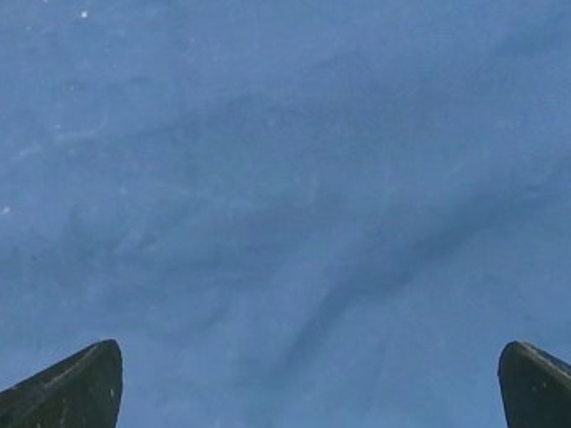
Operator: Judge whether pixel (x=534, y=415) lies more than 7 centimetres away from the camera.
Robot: yes
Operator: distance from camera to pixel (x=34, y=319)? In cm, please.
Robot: 29.9
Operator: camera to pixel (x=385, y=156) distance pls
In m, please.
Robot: 0.266
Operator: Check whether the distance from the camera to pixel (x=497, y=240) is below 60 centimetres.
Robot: yes
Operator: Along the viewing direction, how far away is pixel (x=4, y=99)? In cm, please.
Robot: 27.5
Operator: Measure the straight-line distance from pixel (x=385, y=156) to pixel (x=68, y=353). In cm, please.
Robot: 16.9
